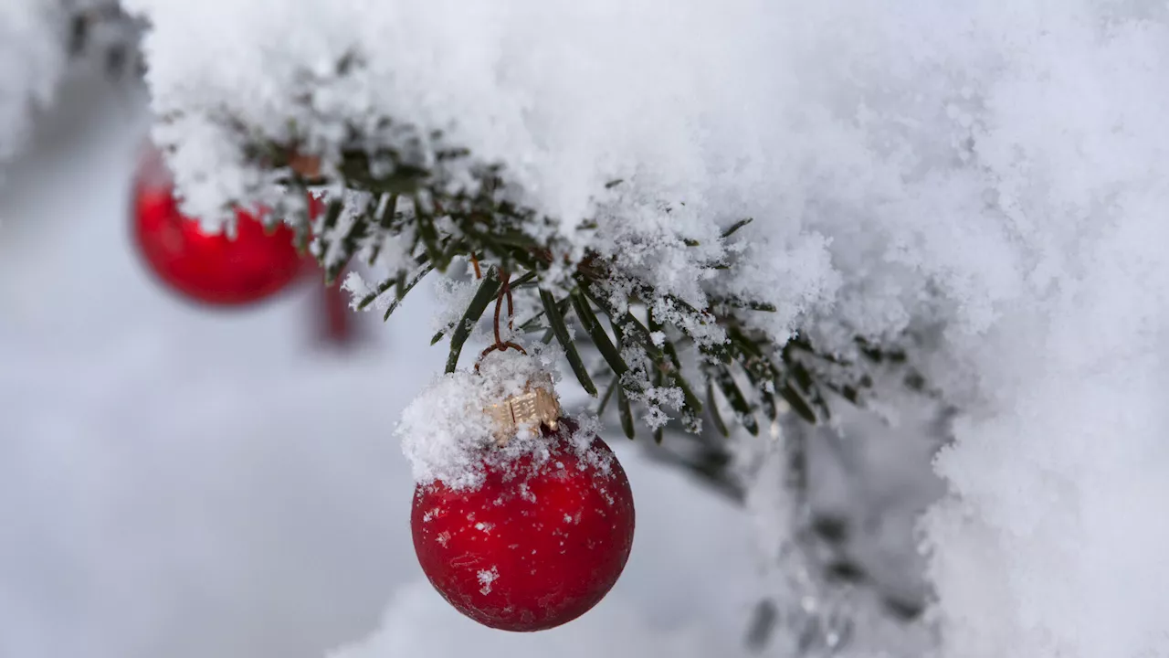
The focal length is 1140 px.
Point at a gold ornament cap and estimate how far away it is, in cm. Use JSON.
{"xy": [525, 410], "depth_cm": 20.5}
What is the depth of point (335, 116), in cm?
16.5
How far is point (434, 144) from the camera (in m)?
0.169
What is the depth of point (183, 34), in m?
0.169
